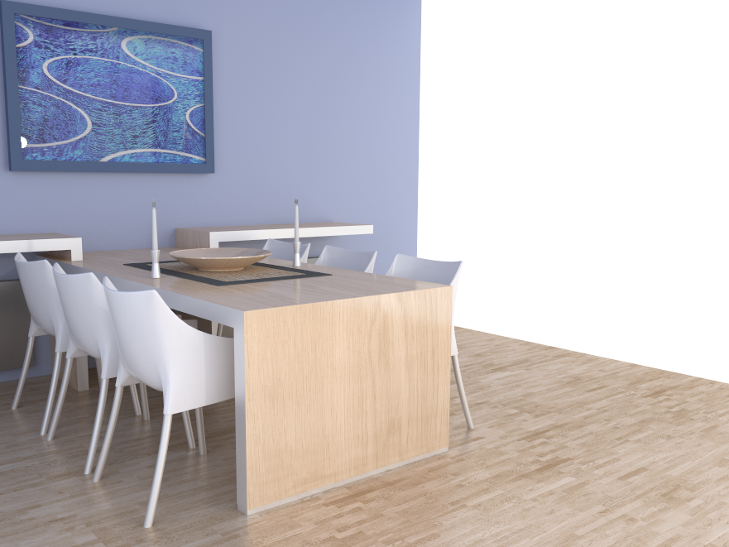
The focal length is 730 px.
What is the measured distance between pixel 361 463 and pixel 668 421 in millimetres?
1663

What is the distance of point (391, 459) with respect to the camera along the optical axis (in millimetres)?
2939

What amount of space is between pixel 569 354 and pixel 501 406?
1.36 m

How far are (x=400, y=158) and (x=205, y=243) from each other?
2.09 meters

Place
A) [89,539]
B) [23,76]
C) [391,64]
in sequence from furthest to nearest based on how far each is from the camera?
[391,64] > [23,76] > [89,539]

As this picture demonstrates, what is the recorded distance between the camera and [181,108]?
4.63 meters

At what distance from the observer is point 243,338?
244 cm

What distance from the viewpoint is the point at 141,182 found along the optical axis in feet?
15.0

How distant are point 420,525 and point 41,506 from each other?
1336 mm

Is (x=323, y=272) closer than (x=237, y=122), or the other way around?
(x=323, y=272)

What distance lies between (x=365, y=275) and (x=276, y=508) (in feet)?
3.86

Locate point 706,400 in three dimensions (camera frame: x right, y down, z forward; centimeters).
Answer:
(182, 68, 393)

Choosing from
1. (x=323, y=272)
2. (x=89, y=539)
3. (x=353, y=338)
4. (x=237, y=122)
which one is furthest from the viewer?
(x=237, y=122)

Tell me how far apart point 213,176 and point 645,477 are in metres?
3.25

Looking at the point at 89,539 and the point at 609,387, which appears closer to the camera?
the point at 89,539

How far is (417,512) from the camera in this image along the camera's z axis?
2557mm

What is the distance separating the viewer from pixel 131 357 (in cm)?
255

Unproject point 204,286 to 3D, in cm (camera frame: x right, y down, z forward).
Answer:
(-65, 5, 298)

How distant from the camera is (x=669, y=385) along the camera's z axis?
4227 mm

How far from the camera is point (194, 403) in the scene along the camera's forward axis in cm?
251

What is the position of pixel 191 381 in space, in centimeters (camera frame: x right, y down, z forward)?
(-59, 37, 250)

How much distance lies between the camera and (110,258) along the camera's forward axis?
4.02m

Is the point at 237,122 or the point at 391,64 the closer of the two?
the point at 237,122
